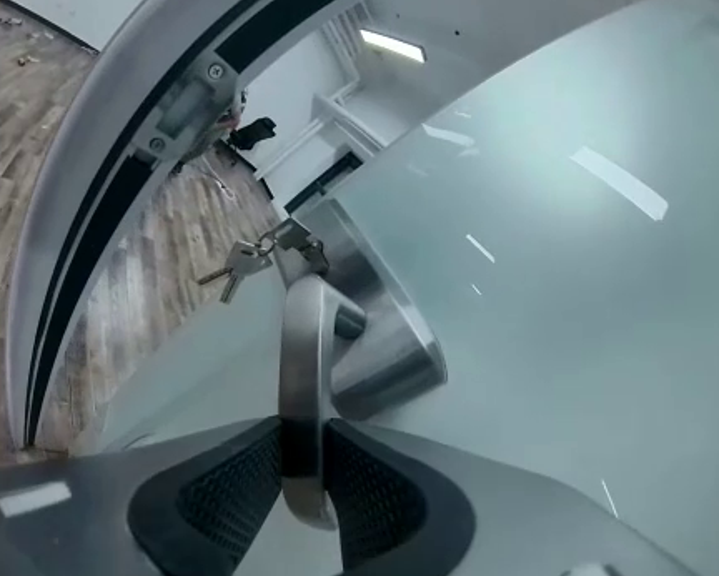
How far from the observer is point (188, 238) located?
1559mm

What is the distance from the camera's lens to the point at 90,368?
0.56 metres

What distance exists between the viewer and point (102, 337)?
66.4cm

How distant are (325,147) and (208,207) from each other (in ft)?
9.17

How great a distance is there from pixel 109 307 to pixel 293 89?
437.6cm

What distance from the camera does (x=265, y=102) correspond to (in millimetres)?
3400

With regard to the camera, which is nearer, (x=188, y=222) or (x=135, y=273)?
(x=135, y=273)

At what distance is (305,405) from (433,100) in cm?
444.6

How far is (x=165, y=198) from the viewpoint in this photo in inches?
60.57

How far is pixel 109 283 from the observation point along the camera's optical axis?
0.80 meters

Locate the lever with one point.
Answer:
[305,370]

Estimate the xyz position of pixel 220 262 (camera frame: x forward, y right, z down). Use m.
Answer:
(1.782, -1.085, -0.218)

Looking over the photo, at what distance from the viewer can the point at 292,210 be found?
4.27 m

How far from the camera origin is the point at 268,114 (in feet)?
11.76

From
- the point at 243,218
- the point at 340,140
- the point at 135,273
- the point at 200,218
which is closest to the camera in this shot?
the point at 135,273

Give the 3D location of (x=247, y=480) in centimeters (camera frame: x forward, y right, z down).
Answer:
(6.8, -3.7, 6.8)

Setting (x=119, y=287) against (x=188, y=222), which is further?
(x=188, y=222)

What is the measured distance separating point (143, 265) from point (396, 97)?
4.36 meters
